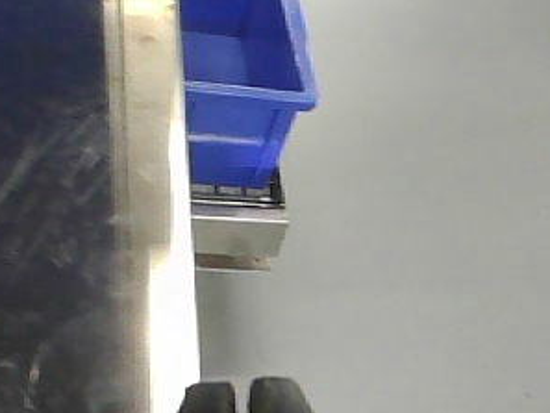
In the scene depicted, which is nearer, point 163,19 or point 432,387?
point 163,19

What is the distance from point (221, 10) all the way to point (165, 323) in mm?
1101

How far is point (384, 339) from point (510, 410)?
189mm

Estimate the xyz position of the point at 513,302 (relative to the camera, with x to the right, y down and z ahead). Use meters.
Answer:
(0.348, 0.141, 1.356)

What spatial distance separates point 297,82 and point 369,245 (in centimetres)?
36.8

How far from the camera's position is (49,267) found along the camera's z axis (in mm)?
372

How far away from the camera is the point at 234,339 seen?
4.155ft

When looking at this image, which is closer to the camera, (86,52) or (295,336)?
(86,52)

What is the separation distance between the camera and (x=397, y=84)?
164.2 cm

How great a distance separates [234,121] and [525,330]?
540mm

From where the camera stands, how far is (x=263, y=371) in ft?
4.065

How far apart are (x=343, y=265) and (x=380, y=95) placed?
1.278 feet

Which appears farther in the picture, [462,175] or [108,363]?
[462,175]

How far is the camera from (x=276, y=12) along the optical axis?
4.080 feet

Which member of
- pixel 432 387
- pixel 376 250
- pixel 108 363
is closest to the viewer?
pixel 108 363

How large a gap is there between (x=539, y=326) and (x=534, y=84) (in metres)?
0.534

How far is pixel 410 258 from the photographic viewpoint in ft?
4.560

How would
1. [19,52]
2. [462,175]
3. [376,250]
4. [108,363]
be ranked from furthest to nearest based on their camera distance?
[462,175]
[376,250]
[19,52]
[108,363]

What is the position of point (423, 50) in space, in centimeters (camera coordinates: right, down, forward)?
(27.3, -28.8, 171.3)

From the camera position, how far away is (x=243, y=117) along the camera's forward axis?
109.9cm

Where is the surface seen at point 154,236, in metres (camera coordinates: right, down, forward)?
(-0.051, 0.013, 0.387)

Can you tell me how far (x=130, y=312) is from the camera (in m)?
0.362

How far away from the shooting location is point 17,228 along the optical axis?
1.258 feet
